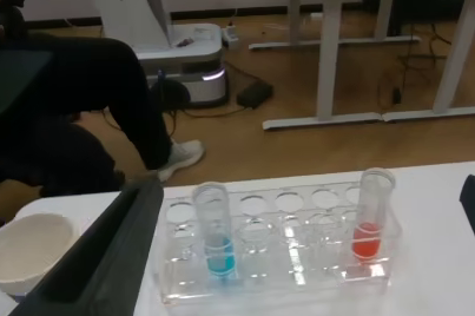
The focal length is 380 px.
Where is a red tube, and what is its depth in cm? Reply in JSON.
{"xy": [370, 221], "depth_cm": 35.3}
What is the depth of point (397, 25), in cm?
270.7
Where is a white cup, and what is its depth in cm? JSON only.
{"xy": [24, 250], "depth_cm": 33.0}
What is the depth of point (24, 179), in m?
0.855
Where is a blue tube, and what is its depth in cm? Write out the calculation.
Position in the image: (216, 231)
Opposite edges: (200, 234), (232, 230)
Size in the image = √((232 − 200)² + (234 − 230)²) = 32 px
True size ≈ 2.8 cm
Distance from the camera = focal length × true size ÷ size in the image = 380 × 2.8 ÷ 32 = 33.2 cm
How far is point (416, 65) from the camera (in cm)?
234.9
